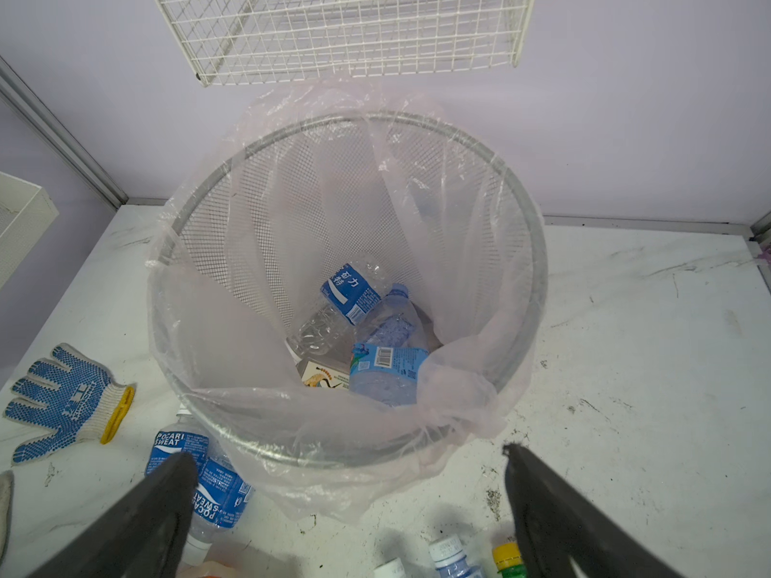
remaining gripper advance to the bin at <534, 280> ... 10.5 cm
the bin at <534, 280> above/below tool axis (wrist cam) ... up 0.3 cm
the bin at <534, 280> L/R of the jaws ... right
